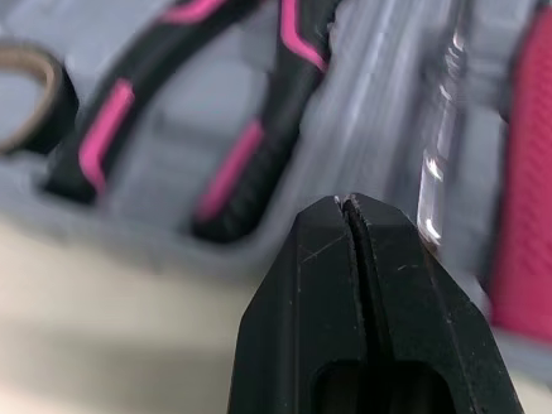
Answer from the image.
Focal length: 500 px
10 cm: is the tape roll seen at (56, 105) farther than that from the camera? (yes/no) yes
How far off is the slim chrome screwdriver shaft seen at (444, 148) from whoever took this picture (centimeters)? 12 cm
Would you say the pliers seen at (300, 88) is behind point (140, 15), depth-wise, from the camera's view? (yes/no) no
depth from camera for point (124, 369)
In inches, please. 4 in
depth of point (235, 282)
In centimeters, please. 11 cm
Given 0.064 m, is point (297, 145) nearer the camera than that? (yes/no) no
